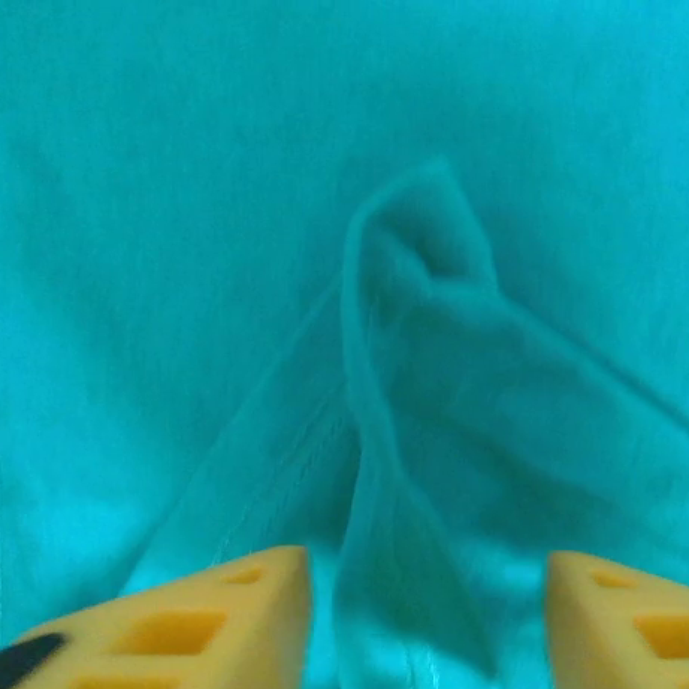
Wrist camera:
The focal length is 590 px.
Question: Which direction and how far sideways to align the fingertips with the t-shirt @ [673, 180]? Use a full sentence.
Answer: The TCP must translate sideways to align with the t-shirt @ [673, 180], by 4.3 cm right.

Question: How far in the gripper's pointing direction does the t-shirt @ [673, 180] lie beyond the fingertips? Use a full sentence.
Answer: The fingertips would draw level with the t-shirt @ [673, 180] after a forward move of 3.9 cm.

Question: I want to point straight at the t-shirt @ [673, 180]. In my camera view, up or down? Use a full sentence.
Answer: Going by the hand-eye camera, the hand must shift toward the t-shirt @ [673, 180] up.

